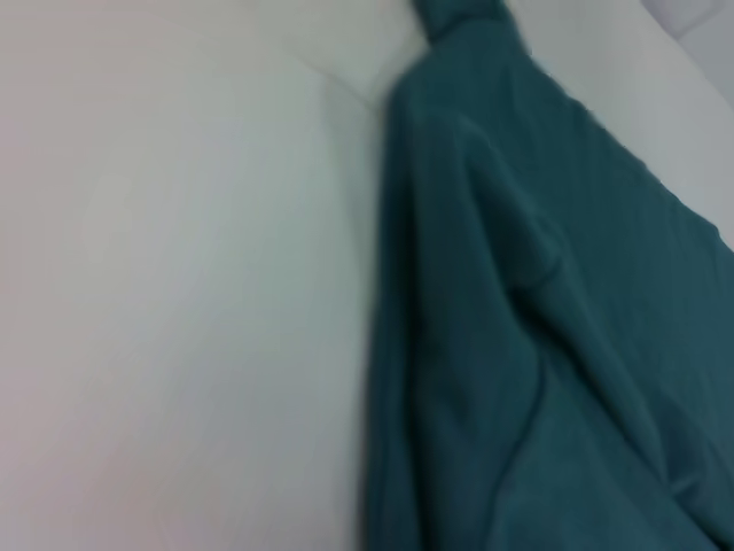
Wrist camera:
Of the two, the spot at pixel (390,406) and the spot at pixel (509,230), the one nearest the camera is the spot at pixel (390,406).
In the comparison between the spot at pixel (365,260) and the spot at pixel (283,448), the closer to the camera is the spot at pixel (283,448).
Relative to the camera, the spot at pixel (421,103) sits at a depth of 34 cm.
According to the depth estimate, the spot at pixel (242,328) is 21 cm from the camera.
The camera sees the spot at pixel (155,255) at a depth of 20 cm.
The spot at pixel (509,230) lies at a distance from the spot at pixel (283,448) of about 13 cm.
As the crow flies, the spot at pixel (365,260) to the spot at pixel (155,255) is 9 cm.
